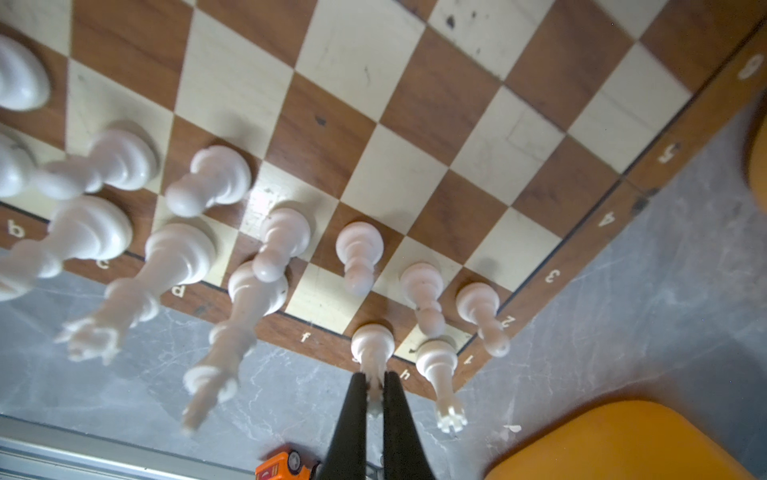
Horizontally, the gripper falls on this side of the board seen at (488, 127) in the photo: left
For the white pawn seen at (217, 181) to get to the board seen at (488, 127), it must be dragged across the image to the right.
